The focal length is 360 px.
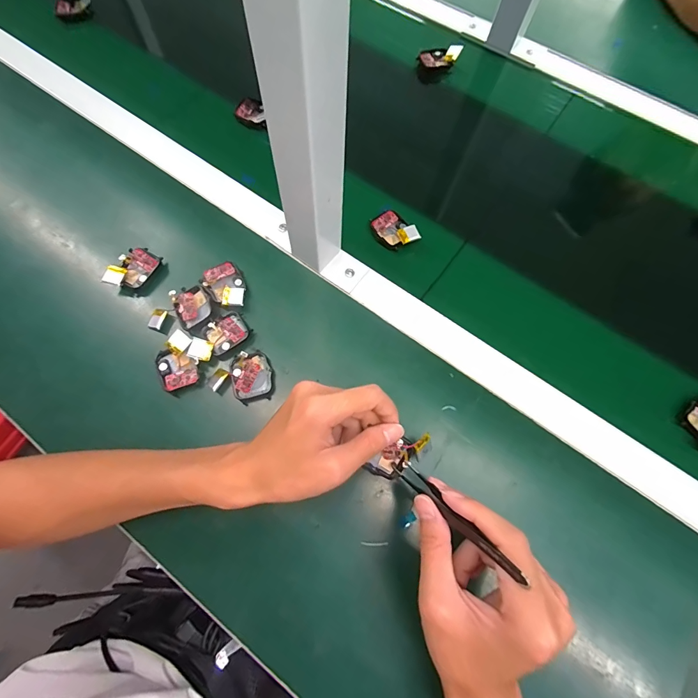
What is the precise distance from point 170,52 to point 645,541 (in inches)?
65.42

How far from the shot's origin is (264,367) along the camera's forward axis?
1.164 ft

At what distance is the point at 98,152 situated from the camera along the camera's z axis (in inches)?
16.60

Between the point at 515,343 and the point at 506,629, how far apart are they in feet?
0.847

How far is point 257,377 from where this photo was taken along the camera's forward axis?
1.149 feet

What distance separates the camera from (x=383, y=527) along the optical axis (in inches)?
12.62

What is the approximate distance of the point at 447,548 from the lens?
0.249m

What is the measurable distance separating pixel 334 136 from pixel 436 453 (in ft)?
0.918

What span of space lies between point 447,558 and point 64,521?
281 millimetres

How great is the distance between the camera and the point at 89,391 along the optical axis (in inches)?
13.42

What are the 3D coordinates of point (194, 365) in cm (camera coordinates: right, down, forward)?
(-14.9, 1.5, 34.2)

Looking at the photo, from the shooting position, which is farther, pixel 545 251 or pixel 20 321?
pixel 545 251

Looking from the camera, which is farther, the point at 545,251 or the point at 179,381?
the point at 545,251

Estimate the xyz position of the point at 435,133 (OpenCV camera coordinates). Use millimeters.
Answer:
(159, -398, 661)

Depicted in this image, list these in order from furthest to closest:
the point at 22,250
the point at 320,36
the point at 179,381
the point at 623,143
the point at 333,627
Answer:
1. the point at 623,143
2. the point at 22,250
3. the point at 179,381
4. the point at 333,627
5. the point at 320,36

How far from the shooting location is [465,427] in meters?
0.349

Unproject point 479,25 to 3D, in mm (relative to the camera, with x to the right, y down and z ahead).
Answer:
(188, -469, 516)

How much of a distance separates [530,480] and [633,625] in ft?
0.422

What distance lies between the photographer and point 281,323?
15.00 inches

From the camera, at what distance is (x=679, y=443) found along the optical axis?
35.5 centimetres

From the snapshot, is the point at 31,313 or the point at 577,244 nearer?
the point at 31,313

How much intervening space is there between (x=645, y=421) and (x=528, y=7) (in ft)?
1.703

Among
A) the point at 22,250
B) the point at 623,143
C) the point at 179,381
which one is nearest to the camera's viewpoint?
the point at 179,381
